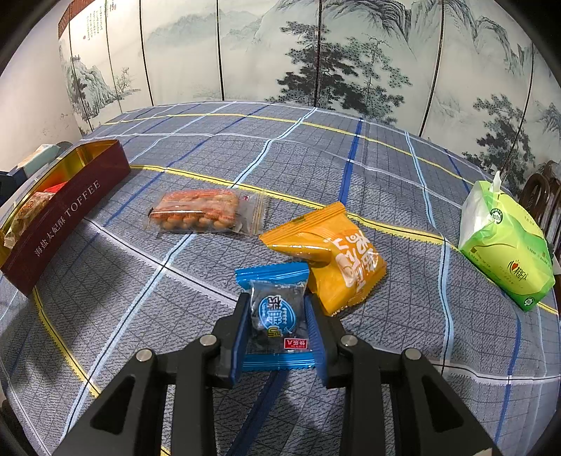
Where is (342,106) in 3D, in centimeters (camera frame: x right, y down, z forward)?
(27.9, -57.7, 74.9)

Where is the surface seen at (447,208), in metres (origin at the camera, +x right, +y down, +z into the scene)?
(0.208, -0.042, 0.199)

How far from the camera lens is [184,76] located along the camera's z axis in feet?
2.710

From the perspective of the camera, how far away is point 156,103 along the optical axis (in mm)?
972

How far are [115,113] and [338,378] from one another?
1.988m

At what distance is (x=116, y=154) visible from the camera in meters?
0.208

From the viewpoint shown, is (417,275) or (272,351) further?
(417,275)

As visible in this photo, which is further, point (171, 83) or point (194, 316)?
point (171, 83)

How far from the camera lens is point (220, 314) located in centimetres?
12.4

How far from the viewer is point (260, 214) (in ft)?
0.590

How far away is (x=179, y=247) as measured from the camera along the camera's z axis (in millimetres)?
157

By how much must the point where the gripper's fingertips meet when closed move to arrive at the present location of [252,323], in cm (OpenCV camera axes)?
(-1.3, 0.4, -2.7)

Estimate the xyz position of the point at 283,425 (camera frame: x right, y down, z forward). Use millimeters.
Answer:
(4, 93, 81)

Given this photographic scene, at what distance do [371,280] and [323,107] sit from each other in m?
0.906

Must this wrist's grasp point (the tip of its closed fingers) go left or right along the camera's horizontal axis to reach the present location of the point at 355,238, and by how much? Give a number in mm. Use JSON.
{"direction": "right", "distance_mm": 44}

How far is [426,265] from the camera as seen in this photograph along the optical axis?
0.474 ft

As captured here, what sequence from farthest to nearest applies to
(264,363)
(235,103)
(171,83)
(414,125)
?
(171,83) → (414,125) → (235,103) → (264,363)

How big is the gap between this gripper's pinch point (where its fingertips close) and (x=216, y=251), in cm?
6.0

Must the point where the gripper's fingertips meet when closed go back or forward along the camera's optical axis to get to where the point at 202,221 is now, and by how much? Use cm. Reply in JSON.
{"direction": "forward", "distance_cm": 3.0}

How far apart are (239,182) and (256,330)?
15.5 centimetres

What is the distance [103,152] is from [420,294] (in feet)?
1.178

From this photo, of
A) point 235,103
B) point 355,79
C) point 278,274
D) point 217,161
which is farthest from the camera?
point 355,79

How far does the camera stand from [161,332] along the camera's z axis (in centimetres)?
11.3

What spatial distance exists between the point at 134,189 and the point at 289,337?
0.233 m

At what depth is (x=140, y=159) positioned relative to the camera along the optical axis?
0.267m

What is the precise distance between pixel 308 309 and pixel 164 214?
0.131 meters

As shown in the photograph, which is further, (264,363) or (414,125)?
(414,125)
